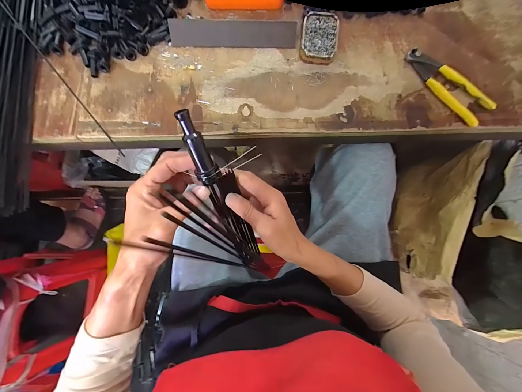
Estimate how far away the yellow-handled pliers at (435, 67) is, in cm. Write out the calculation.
Edge pixels: (405, 58), (478, 121)
True size across the view ≈ 16.4 cm
Size in pixels = √((478 − 405)² + (121 − 58)²) = 96 px
Focal length ≈ 220 px
Depth = focal length × true size / size in pixels = 220 × 16.4 / 96 = 37.6 cm
